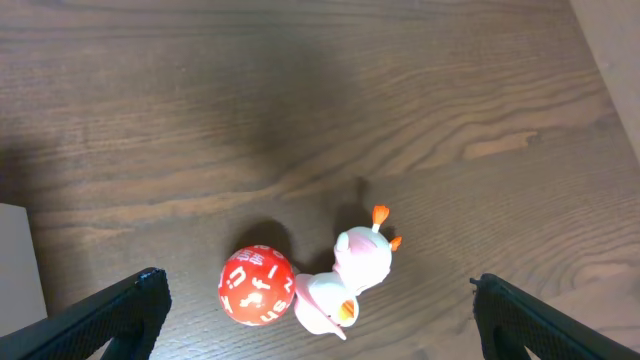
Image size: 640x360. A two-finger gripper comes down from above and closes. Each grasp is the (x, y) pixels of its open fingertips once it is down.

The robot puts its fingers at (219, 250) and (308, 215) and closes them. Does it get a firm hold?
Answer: No

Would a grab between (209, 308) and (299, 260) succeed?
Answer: Yes

